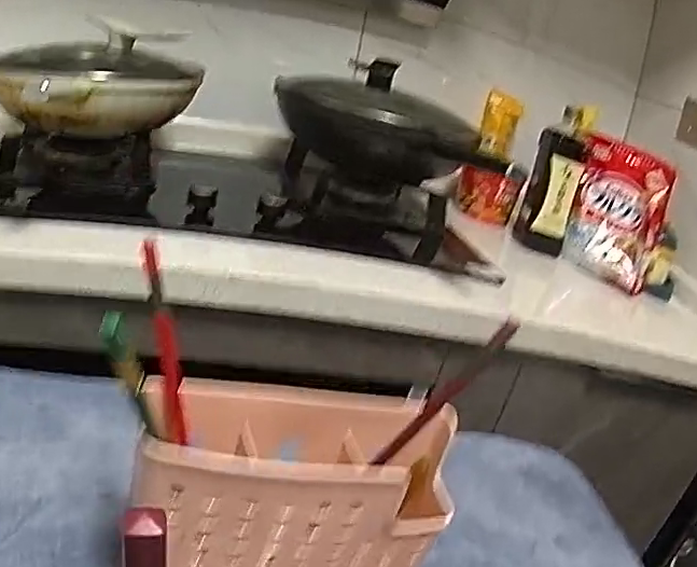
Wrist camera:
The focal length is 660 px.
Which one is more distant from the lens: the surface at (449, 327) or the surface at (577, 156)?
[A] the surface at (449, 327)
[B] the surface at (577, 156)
B
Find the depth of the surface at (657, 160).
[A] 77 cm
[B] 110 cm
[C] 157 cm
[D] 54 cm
B
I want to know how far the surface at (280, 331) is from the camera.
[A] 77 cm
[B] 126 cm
A
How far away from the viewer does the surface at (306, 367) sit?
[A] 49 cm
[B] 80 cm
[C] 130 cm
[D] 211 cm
B
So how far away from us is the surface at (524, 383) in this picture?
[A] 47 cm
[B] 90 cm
B
